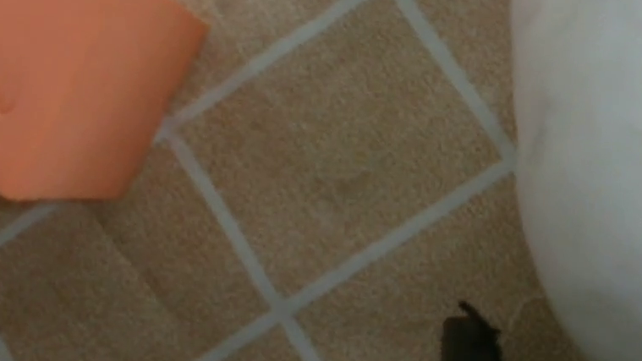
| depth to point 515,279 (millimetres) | 127 |
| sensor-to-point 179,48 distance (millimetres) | 130 |
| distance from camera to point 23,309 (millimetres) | 141 |
